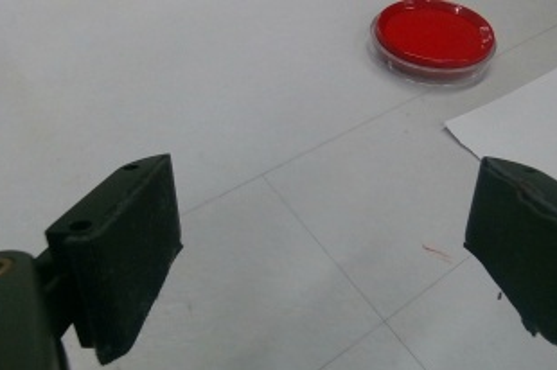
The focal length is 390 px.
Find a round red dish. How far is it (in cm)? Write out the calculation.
Pixel: (428, 31)
Endpoints: (372, 29), (494, 40)
Span in pixels = √((494 − 372)² + (40 − 29)²) = 122 px
Physical span ≈ 7.7 cm
Distance = focal length × physical span ÷ span in pixels = 390 × 7.7 ÷ 122 = 24.6 cm
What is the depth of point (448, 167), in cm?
20.3
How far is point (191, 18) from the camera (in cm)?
27.9
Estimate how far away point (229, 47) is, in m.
0.26
